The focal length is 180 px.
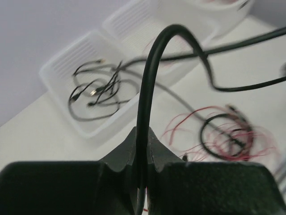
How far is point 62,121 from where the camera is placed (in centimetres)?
62.0

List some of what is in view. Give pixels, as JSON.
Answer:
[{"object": "cord", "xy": [151, 67]}]

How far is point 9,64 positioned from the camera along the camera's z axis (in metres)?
0.54

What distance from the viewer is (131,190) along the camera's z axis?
71 millimetres

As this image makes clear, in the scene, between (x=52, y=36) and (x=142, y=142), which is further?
(x=52, y=36)

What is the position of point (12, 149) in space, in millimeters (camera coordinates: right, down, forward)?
(-465, 139, 613)

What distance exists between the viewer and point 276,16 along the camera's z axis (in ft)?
2.10

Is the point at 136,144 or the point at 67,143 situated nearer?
the point at 136,144

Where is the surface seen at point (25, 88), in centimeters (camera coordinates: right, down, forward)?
(-42.6, -7.7, 62.2)

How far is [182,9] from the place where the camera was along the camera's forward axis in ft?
1.97

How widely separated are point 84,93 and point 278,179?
2.102 ft

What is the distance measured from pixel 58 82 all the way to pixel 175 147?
474 millimetres

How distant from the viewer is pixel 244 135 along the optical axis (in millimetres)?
490

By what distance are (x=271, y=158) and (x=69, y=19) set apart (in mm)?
728

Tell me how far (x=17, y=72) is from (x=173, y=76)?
52.0cm

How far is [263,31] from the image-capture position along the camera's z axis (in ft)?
2.04

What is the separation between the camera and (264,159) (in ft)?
1.51

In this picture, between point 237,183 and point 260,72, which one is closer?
point 237,183
